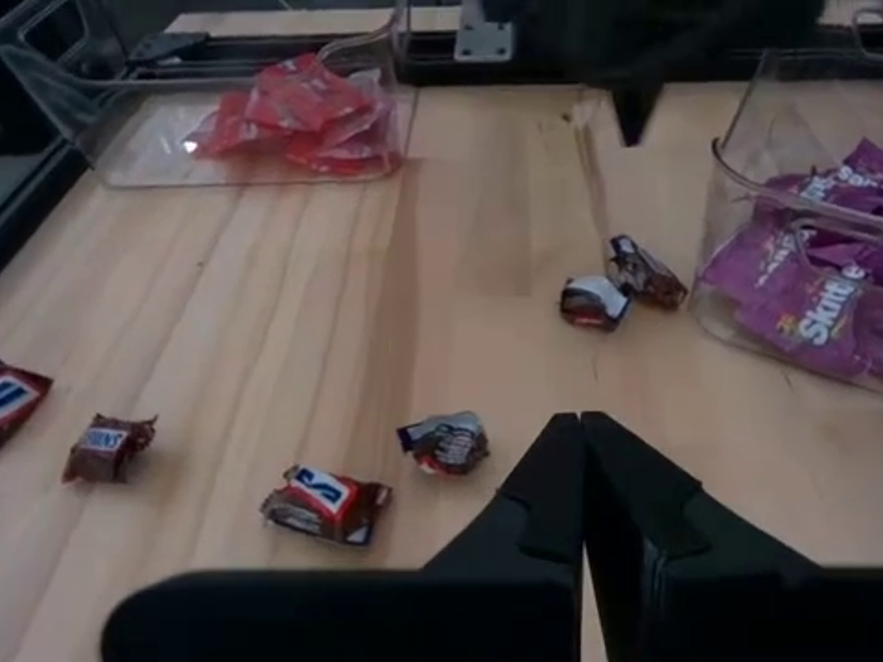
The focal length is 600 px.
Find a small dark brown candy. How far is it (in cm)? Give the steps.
Pixel: (445, 441)
Edges: (413, 457), (485, 432)
Span in the image = √((485 − 413)² + (457 − 432)²) = 76 px
True span ≈ 3.3 cm
Depth = focal length × true span / span in the image = 600 × 3.3 / 76 = 26.1 cm
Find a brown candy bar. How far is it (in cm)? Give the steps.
Pixel: (646, 279)
Edges: (612, 253), (679, 305)
Span in the image = √((679 − 612)² + (305 − 253)²) = 85 px
True span ≈ 5.0 cm
Depth = focal length × true span / span in the image = 600 × 5.0 / 85 = 35.3 cm
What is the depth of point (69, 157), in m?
0.44
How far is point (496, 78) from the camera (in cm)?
53.1
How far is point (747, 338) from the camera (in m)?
0.33
